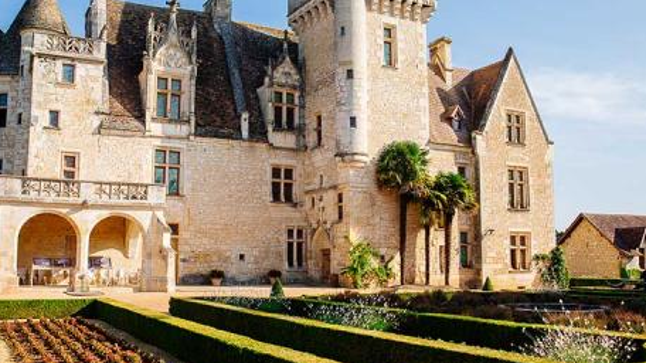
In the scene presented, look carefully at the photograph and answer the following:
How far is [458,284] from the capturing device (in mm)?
31241

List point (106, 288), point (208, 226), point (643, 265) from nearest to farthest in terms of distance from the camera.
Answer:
point (106, 288), point (208, 226), point (643, 265)

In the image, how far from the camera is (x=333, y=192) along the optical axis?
29387 millimetres

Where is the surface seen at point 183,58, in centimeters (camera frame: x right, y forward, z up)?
(-682, 2904, 600)

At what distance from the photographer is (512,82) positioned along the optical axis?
35.3 metres

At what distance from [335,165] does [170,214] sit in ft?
26.9

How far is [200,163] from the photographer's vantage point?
94.4ft

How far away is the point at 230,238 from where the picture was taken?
1152 inches

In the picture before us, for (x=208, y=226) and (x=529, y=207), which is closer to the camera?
(x=208, y=226)

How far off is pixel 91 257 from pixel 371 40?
662 inches

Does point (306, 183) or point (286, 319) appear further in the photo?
point (306, 183)

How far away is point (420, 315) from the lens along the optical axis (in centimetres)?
1316

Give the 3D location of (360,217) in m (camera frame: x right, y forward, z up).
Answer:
(1.74, 28.58, -1.70)

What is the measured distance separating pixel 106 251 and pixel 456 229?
1756 cm

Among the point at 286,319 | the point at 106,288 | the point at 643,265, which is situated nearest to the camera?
the point at 286,319

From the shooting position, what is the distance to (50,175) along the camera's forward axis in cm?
2513

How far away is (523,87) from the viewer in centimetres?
3590

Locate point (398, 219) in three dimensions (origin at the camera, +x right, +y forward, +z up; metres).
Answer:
(3.68, 29.95, -1.84)

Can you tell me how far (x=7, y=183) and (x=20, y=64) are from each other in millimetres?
6792

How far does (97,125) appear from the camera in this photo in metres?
26.2

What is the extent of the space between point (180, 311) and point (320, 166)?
1500 cm

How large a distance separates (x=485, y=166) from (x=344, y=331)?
24861 millimetres

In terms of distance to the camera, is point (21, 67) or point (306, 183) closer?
point (21, 67)
